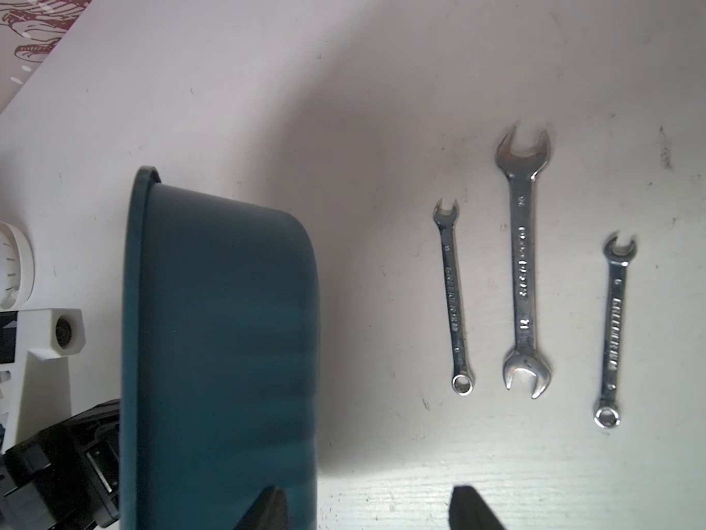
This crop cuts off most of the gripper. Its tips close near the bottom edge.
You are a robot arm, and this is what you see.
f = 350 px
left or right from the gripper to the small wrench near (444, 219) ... Right.
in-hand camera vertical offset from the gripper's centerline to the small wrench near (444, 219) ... Up 1.3 in.
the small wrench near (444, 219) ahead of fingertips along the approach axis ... 6.7 in.
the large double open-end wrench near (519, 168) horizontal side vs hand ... Right.
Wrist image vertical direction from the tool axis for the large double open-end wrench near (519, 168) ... Up.
